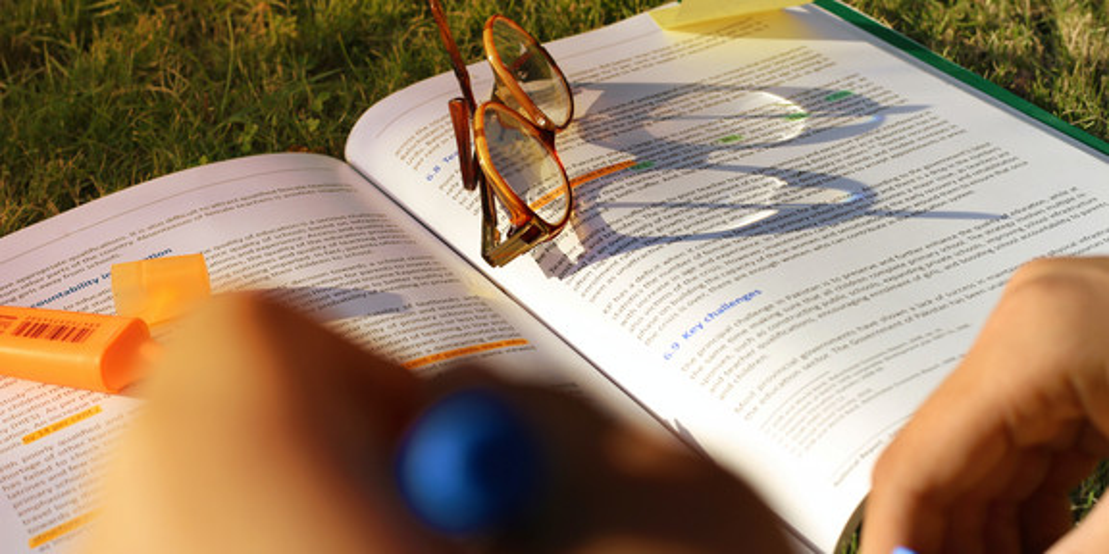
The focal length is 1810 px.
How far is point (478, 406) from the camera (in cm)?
54.3
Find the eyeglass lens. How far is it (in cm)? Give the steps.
Position in the image: (526, 166)
Opposite edges: (490, 110), (563, 218)
Apparent size = √((563 − 490)² + (218 − 110)²) = 130 px
True size ≈ 4.4 cm
Distance from the camera = focal length × true size / apparent size = 1810 × 4.4 / 130 = 61.3 cm
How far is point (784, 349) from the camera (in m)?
0.54
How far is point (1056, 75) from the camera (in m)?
0.71
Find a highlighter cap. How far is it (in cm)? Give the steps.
Position in the image: (160, 287)
Opposite edges: (112, 295), (206, 277)
Apparent size = √((206 − 112)² + (295 − 277)²) = 96 px
True size ≈ 3.1 cm
Distance from the camera = focal length × true size / apparent size = 1810 × 3.1 / 96 = 58.4 cm
